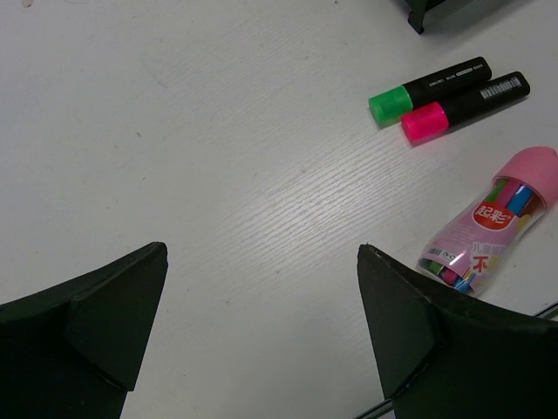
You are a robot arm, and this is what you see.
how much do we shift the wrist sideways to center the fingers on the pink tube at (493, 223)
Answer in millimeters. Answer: Something like 162mm to the right.
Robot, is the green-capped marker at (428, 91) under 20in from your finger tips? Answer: yes
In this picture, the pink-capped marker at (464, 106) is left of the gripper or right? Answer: The answer is right.
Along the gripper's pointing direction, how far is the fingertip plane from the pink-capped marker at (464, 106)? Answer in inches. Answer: 6.8in forward.
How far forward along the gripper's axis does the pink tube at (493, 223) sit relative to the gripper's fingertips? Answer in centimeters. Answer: 6.7cm in the pointing direction.
